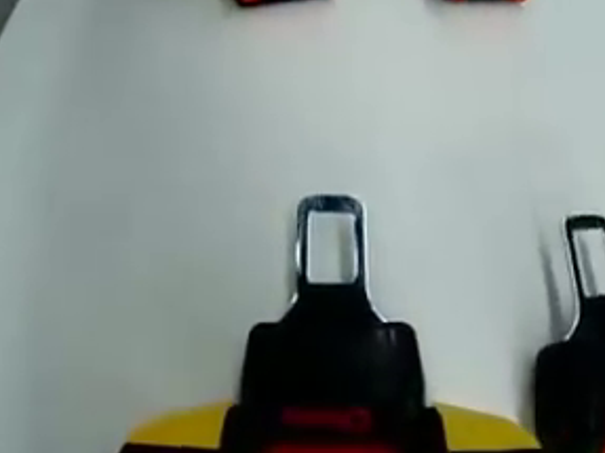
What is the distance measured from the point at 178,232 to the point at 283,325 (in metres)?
0.05

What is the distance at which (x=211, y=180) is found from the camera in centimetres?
16.1

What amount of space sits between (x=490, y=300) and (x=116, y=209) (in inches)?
5.38

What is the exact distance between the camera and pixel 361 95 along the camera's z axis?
17.2cm

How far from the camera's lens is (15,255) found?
6.06 inches

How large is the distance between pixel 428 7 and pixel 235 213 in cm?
13.8

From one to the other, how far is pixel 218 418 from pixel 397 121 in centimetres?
12.4

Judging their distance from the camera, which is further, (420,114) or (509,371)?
(420,114)

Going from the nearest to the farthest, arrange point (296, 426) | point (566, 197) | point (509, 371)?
point (296, 426) < point (509, 371) < point (566, 197)

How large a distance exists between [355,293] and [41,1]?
263 mm

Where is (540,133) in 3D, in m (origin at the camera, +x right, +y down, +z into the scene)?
(0.097, -0.037, 0.161)

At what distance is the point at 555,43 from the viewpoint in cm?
18.1

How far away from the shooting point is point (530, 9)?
192mm

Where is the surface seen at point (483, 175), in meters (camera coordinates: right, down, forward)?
(0.067, -0.019, 0.155)

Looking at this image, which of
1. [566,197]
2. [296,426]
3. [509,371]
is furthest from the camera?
[566,197]

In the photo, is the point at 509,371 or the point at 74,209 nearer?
the point at 509,371

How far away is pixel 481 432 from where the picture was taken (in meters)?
0.09

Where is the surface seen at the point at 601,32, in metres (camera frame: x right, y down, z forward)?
(0.161, -0.104, 0.185)

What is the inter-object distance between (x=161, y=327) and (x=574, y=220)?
0.466ft

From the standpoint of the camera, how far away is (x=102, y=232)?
0.15 m

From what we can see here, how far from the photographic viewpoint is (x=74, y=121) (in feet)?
0.58

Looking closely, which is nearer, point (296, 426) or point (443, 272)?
point (296, 426)

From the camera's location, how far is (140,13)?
8.09 inches
